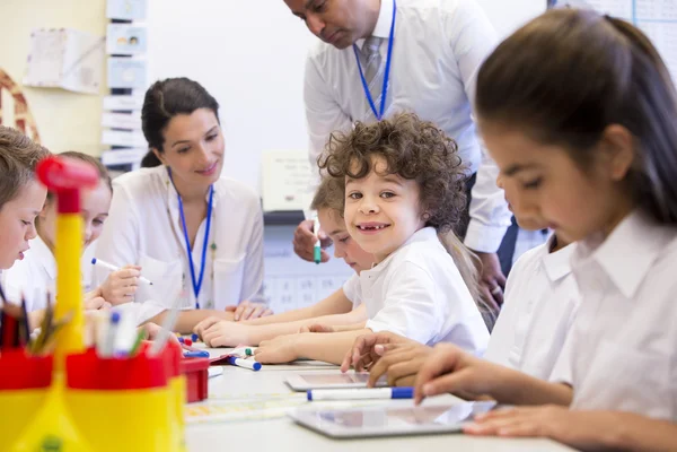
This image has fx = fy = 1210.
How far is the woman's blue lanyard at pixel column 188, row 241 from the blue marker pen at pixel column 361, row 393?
1.49 m

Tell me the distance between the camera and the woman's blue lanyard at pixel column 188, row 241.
3.09 m

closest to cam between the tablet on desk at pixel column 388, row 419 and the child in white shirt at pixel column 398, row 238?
the tablet on desk

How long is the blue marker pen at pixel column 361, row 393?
0.15 m

